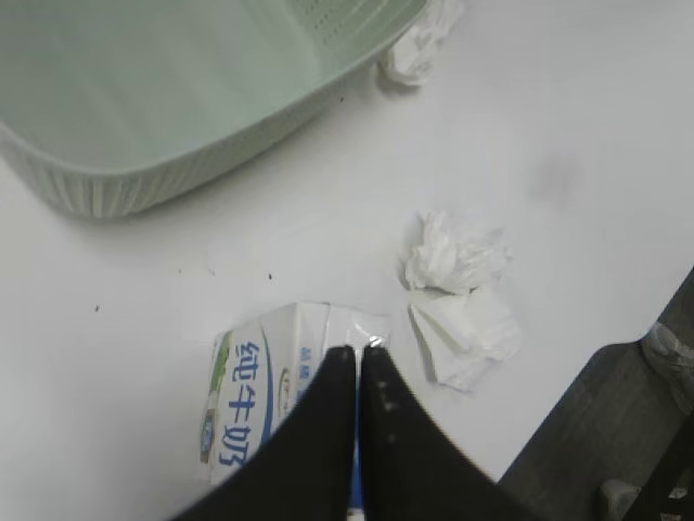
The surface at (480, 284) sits 34 cm from the camera.
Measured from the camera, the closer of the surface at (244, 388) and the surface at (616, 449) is the surface at (244, 388).
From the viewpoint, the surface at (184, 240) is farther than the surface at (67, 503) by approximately 5 cm.
